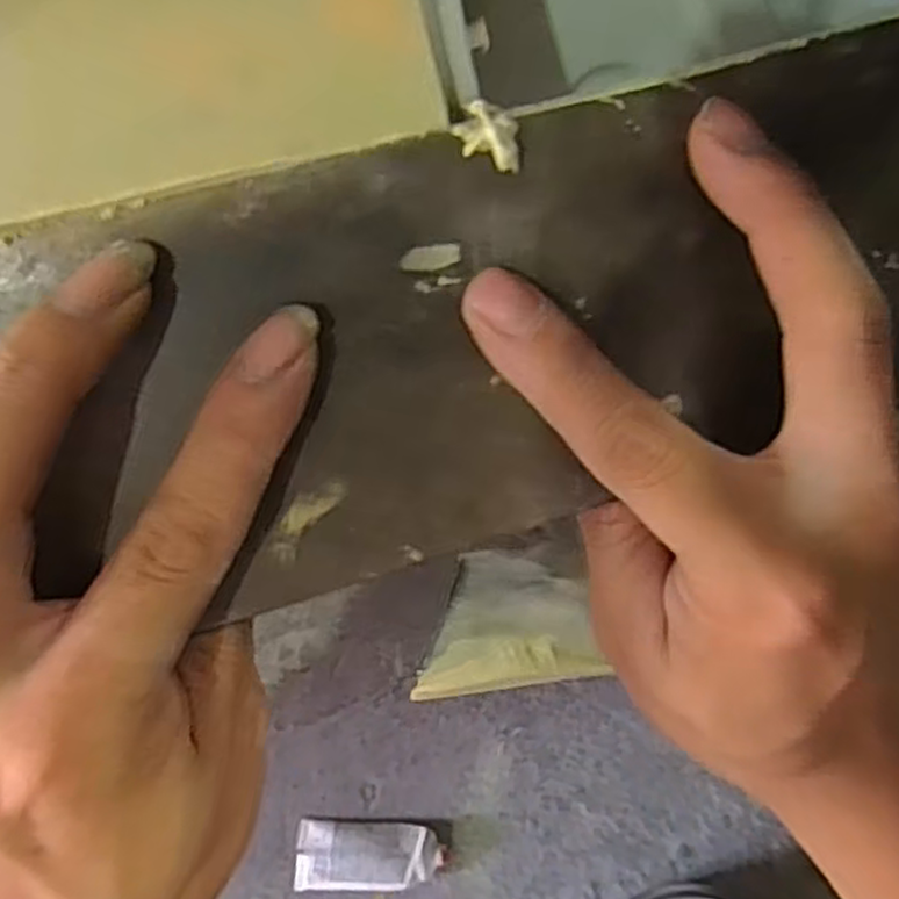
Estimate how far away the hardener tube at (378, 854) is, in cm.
62.2
